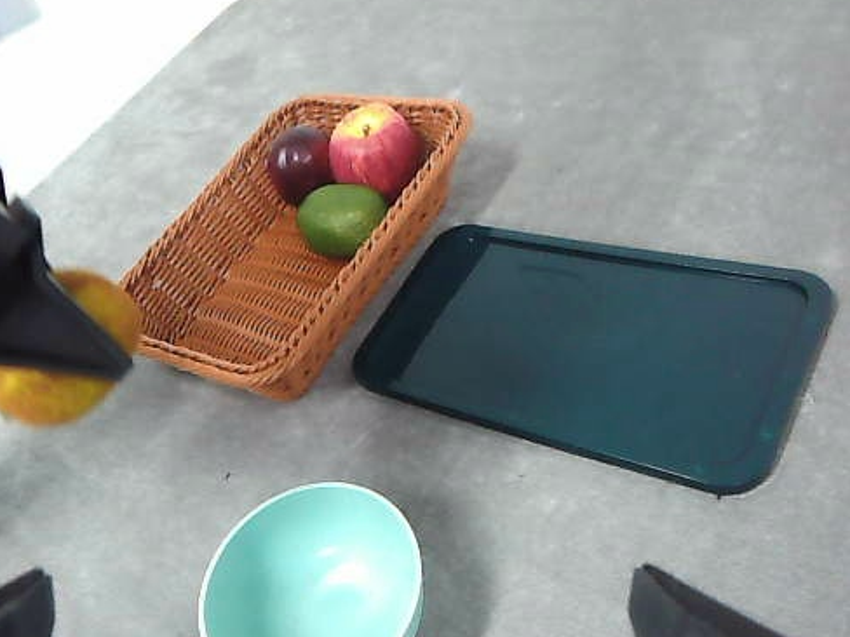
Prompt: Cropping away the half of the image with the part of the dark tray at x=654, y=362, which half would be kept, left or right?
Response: left

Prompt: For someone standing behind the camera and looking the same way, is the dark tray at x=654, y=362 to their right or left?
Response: right

